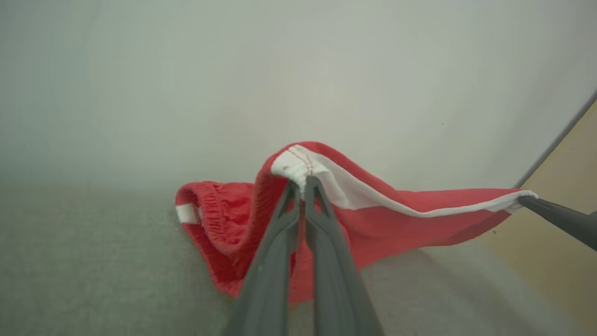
<question>How far does the point at (388,100) sit from the point at (417,312)?
[a] 26.5 cm
[b] 40.1 cm
[c] 17.5 cm</question>
<answer>b</answer>
<question>How far does the point at (338,48) sit from the point at (212,100)?
[a] 22.4 cm
[b] 15.5 cm
[c] 10.7 cm
[d] 32.4 cm</question>
<answer>a</answer>
<question>How far does the point at (125,15) sit from the point at (99,301)?
[a] 31.2 cm
[b] 17.3 cm
[c] 9.6 cm
[d] 56.2 cm</question>
<answer>a</answer>
<question>How far does the point at (338,48) lie from the point of view of this shot?
[a] 7.1 cm
[b] 37.7 cm
[c] 21.6 cm
[d] 12.4 cm</question>
<answer>b</answer>
<question>Say whether the point at (417,312) sits closer to the lens than the point at (212,100) does.
[a] Yes
[b] No</question>
<answer>a</answer>
<question>The point at (99,301) is how far from the camera?
[a] 11.5 cm
[b] 7.3 cm</question>
<answer>a</answer>
